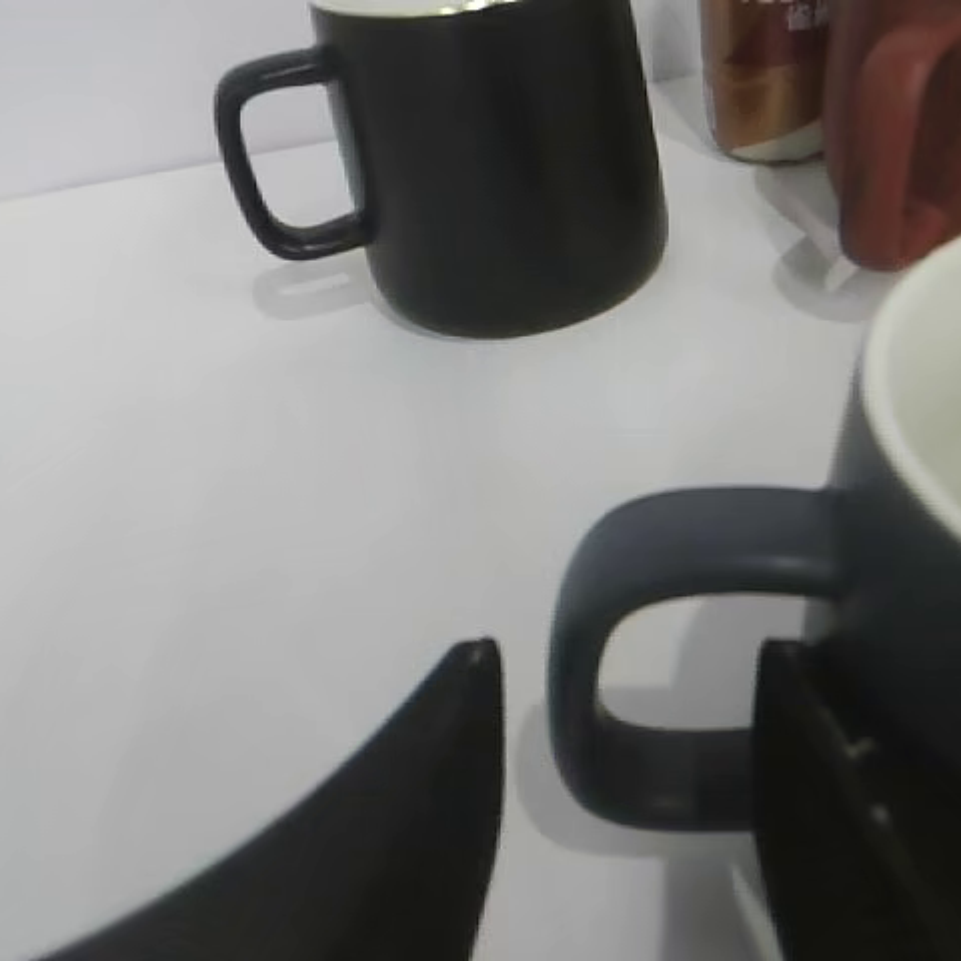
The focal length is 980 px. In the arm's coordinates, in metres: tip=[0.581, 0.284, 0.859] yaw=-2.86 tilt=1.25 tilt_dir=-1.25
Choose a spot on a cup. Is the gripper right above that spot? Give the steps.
Cup: pixel (491, 119)
Going straight down, the gripper lands at: (641, 819)
Offset right in the picture ≈ -0.029 m
Offset up in the picture ≈ 0.161 m
Picture right, in the arm's axes = (cos(yaw), sin(yaw)) = (cos(-2.86), sin(-2.86)) = (-0.961, -0.278)
Picture up, in the arm's axes = (-sin(yaw), cos(yaw)) = (0.278, -0.961)
Move = offset right * picture right + offset up * picture up = -0.029 * (-0.961, -0.278) + 0.161 * (0.278, -0.961) = (0.073, -0.147) m
Target = tip + move = (0.581, 0.284) + (0.073, -0.147) = (0.654, 0.137) m
Distance to move = sqrt(0.073^2 + (-0.147)^2) = 0.164 m
Lined up (within 0.02 m)? 0.164 >= 0.02, so no
